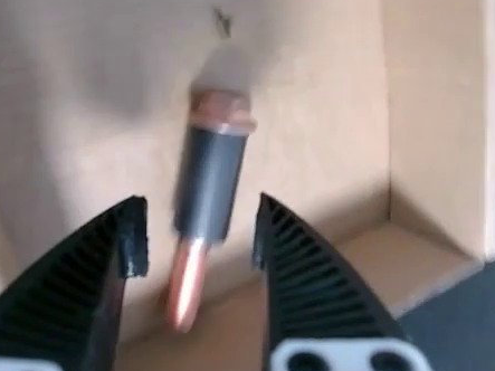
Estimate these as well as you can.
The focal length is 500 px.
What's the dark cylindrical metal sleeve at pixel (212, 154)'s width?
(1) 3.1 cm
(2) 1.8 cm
(2) 1.8 cm
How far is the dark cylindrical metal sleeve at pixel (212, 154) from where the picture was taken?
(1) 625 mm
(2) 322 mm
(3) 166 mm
(3) 166 mm
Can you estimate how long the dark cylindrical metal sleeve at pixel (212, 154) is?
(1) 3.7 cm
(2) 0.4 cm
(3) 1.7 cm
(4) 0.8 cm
(1) 3.7 cm
